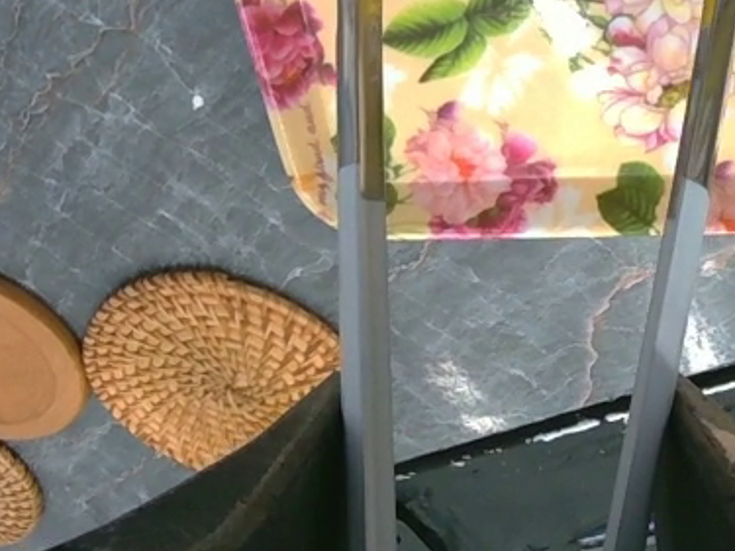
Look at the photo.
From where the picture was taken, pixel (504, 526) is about 0.351 m away.
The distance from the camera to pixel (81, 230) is 0.300 m.
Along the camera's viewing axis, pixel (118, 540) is 0.085 m out.
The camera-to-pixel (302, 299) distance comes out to 0.298 m.
